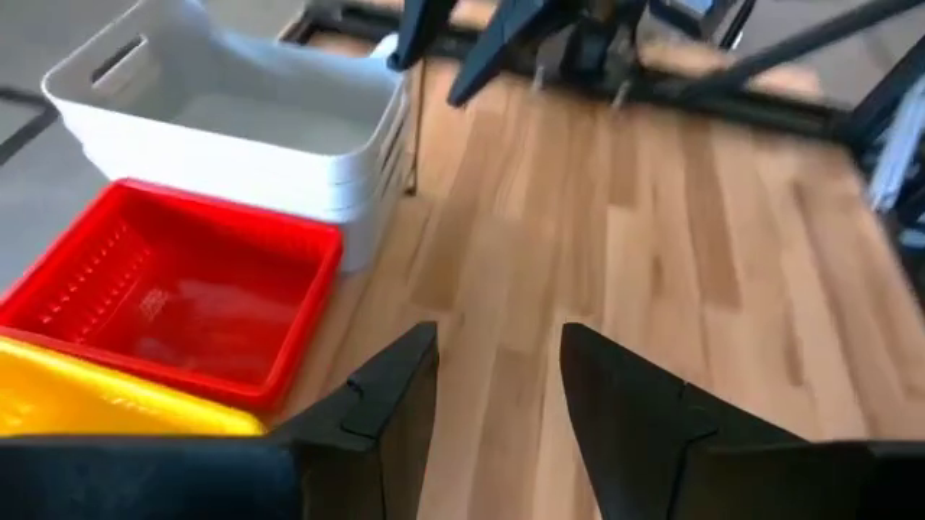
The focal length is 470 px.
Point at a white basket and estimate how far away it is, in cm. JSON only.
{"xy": [255, 122], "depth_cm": 42.4}
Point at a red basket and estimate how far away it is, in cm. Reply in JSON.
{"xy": [175, 291], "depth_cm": 35.0}
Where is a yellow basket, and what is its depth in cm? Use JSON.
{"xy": [65, 396], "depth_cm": 26.2}
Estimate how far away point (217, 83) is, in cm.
41.5
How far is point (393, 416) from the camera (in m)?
0.063
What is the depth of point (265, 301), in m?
0.363
